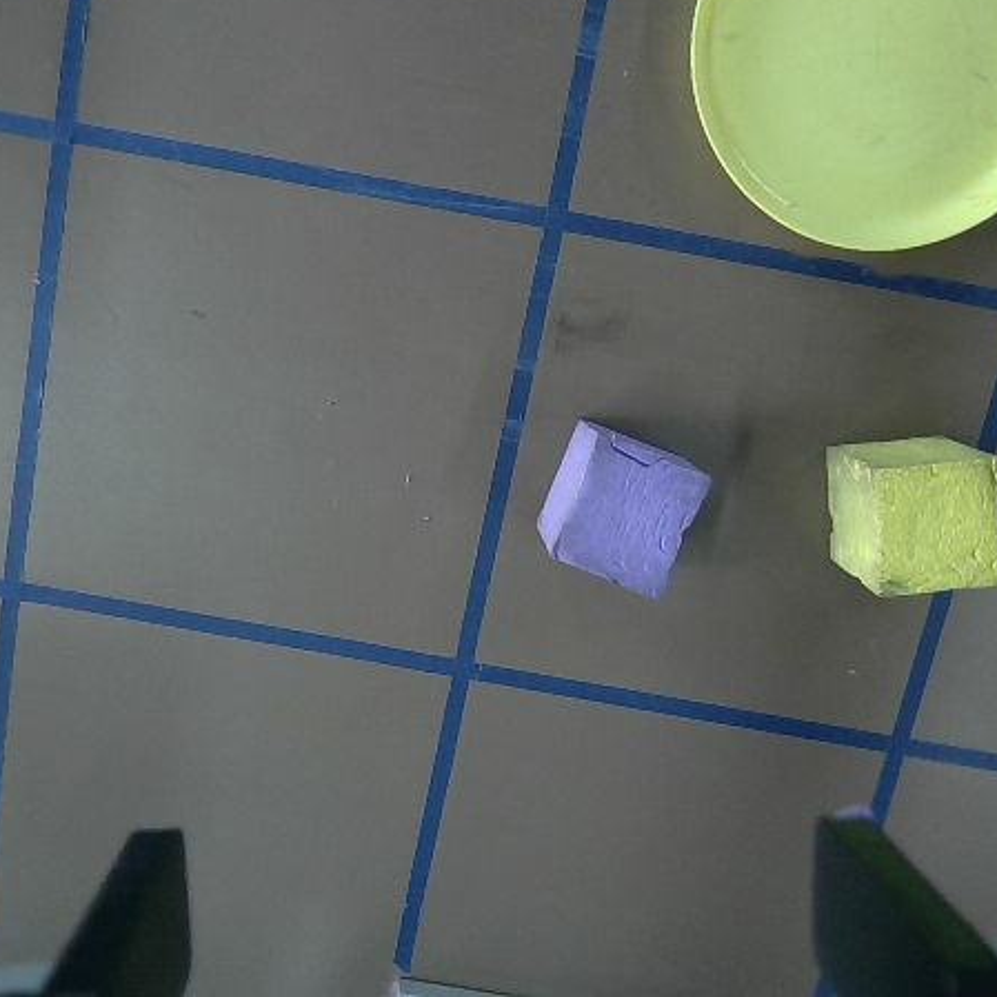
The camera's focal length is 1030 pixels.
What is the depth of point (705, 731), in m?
0.556
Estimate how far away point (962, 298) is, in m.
0.507
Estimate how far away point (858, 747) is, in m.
0.556
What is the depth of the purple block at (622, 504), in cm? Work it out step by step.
Real span ~ 6.5 cm
Edge pixels: (594, 574), (647, 445)
Span in pixels = sqrt((647 - 594)**2 + (574 - 445)**2) = 139 px
Depth = focal length * real span / span in pixels = 1030 * 6.5 / 139 = 48.2 cm
